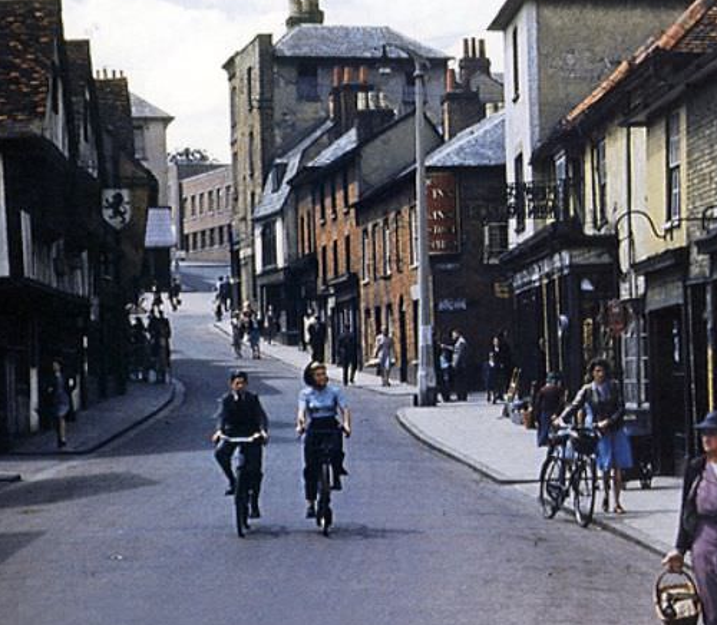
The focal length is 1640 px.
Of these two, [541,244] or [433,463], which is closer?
[433,463]

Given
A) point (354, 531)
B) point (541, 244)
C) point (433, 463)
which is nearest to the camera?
point (354, 531)

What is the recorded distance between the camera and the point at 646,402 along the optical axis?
25.9 metres

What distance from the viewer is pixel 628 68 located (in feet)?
87.9

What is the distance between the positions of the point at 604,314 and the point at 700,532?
18.3m

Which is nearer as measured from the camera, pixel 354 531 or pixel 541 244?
pixel 354 531

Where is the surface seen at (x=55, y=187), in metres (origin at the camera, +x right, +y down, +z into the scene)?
(-6.84, -2.83, 37.11)

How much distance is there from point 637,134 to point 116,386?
26050 mm

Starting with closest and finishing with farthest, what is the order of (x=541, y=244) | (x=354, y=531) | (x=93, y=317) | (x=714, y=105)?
(x=354, y=531)
(x=714, y=105)
(x=541, y=244)
(x=93, y=317)

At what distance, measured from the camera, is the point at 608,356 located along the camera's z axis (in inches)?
1175

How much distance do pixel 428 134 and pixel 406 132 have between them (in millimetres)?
926

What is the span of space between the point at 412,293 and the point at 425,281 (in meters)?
12.4

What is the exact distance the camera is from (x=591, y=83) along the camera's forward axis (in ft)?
120

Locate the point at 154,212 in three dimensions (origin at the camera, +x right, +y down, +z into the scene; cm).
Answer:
(-760, -371, 6125)

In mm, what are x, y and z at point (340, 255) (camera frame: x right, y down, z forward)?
(-720, -2276, 66095)

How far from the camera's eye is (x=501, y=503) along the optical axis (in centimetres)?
2042

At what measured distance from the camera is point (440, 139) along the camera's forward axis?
62.0 meters

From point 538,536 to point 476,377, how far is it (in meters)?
31.6

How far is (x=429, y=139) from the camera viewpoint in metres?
61.1

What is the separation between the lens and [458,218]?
1899 inches

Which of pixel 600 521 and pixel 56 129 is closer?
pixel 600 521

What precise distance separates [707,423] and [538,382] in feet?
86.7

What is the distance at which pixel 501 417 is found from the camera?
3672 centimetres
